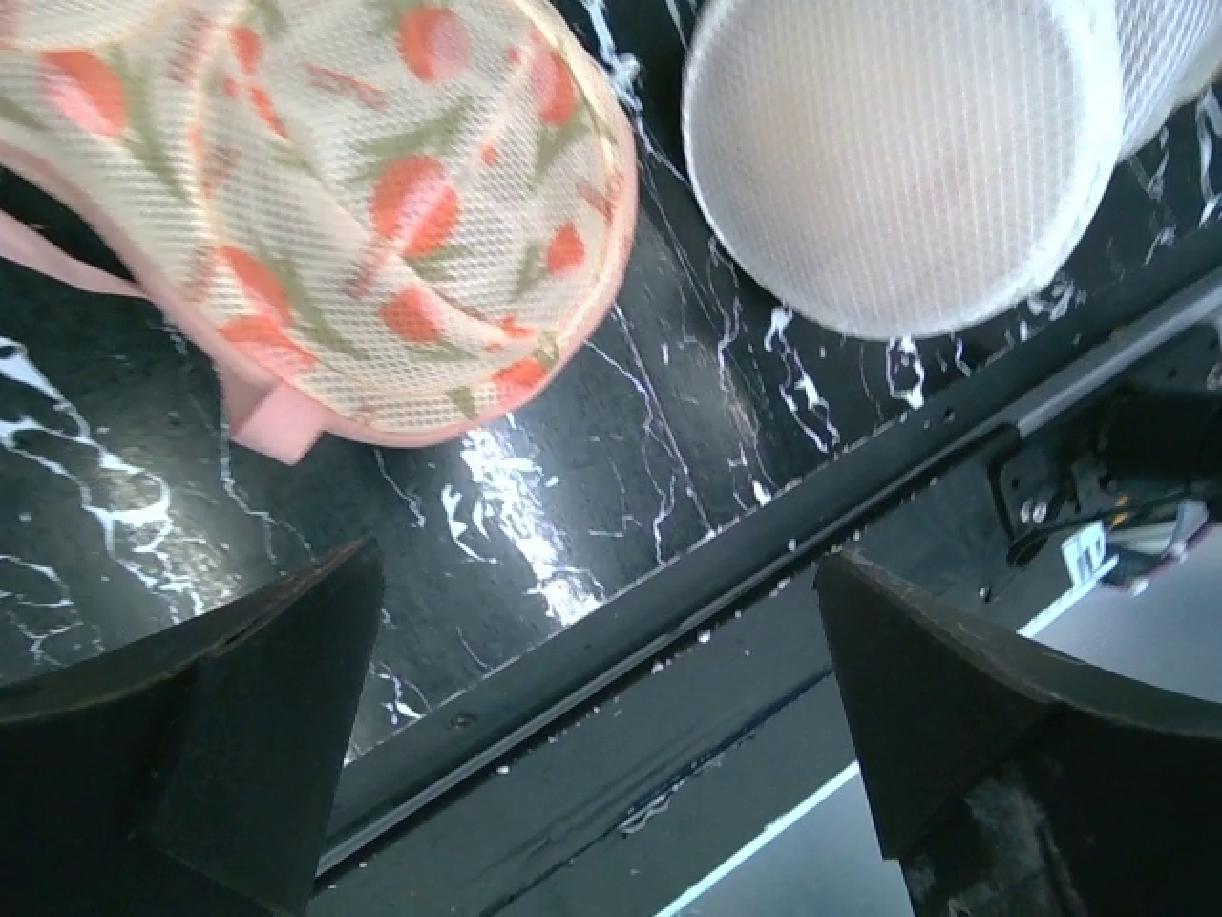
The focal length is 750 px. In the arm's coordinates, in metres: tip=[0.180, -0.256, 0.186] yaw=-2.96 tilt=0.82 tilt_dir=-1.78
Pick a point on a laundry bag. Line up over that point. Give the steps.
Laundry bag: at (371, 195)
Where the gripper would land: (448, 461)
Gap right in the picture: about -0.034 m
Gap up in the picture: about 0.092 m
Picture right, in the arm's axes = (cos(yaw), sin(yaw)) = (cos(-2.96), sin(-2.96)) = (-0.984, -0.181)
Picture up, in the arm's axes = (-sin(yaw), cos(yaw)) = (0.181, -0.984)
Move = gap right * picture right + gap up * picture up = -0.034 * (-0.984, -0.181) + 0.092 * (0.181, -0.984) = (0.050, -0.084) m
New position = tip + move = (0.180, -0.256) + (0.050, -0.084) = (0.230, -0.340) m
Length of the move = sqrt(0.050^2 + (-0.084)^2) = 0.098 m
Already lined up (within 0.02 m)? 0.098 >= 0.02, so no
